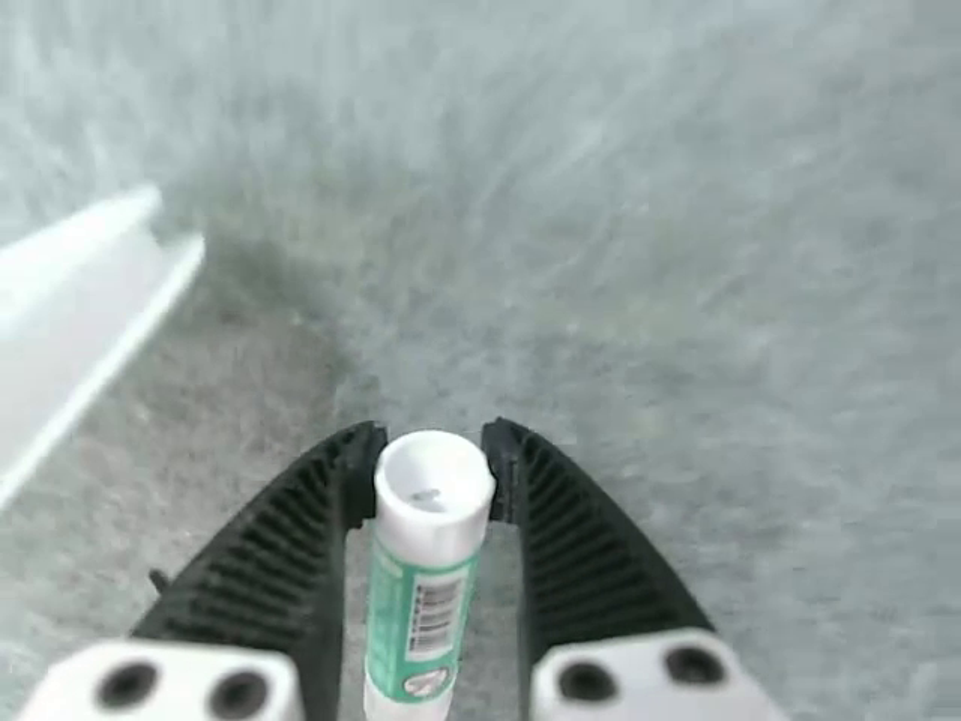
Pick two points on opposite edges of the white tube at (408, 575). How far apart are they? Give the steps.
True size ≈ 1.9 cm
Opposite edges: (371, 574), (472, 579)
Size in pixels = √((472 - 371)² + (579 - 574)²) = 101 px
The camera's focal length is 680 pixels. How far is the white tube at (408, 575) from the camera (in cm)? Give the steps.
Distance from the camera = focal length · true size / size in pixels = 680 · 1.9 / 101 = 12.8 cm
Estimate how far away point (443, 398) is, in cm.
17.3
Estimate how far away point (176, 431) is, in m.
0.183
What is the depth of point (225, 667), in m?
0.073
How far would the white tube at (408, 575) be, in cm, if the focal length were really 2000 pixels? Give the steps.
Distance from the camera = focal length · true size / size in pixels = 2000 · 1.9 / 101 = 37.6 cm
